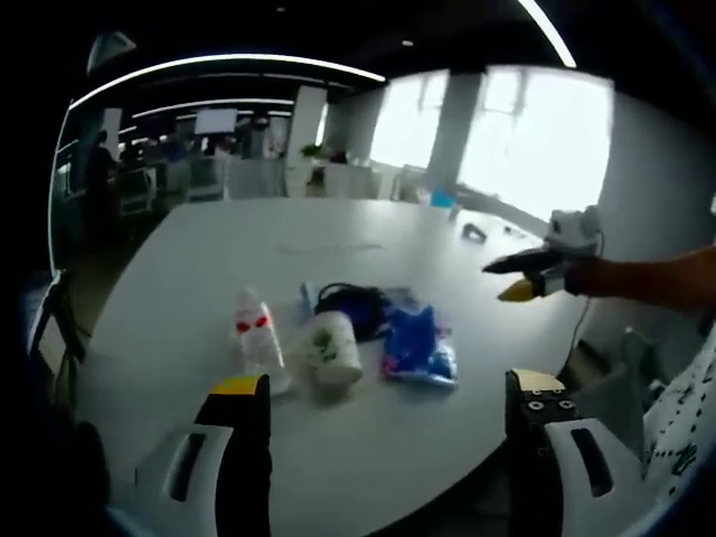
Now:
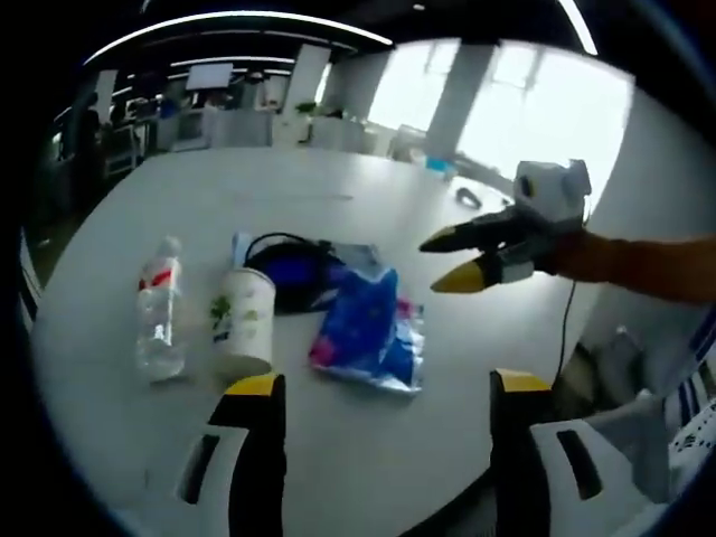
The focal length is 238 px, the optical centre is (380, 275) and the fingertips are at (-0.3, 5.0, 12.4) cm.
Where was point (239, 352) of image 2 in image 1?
[348, 366]
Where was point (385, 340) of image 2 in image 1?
[431, 352]
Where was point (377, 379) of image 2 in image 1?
[429, 377]
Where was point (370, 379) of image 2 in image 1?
[425, 377]
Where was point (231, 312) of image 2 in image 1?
[333, 341]
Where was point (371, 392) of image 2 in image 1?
[424, 387]
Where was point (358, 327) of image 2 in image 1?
[411, 346]
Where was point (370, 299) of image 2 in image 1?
[416, 326]
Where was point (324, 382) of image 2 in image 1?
[392, 384]
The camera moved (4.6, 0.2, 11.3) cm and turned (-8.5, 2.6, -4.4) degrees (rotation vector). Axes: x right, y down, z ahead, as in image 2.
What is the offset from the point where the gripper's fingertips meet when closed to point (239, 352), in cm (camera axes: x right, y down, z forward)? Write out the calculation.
Match in image 1: (348, 366)
Lens distortion: too large to triangulate
Estimated depth ≈ 13.9 cm
Right of the camera ≈ -9.9 cm
Down from the camera ≈ 5.4 cm
From the fingertips = (right, down, depth) − fingertips = (-9.9, 5.4, 13.9) − (-0.3, 5.0, 12.4) = (-9.6, 0.4, 1.5) cm
Between the fingers? no
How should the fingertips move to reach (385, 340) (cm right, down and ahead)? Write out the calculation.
Match in image 1: (431, 352)
Lens distortion: too large to triangulate
Estimated depth ≈ 22.0 cm
Right of the camera ≈ 0.5 cm
Down from the camera ≈ 6.2 cm
From the fingertips = (right, down, depth) − fingertips = (0.5, 6.2, 22.0) − (-0.3, 5.0, 12.4) = (0.8, 1.2, 9.6) cm
Between the fingers? no
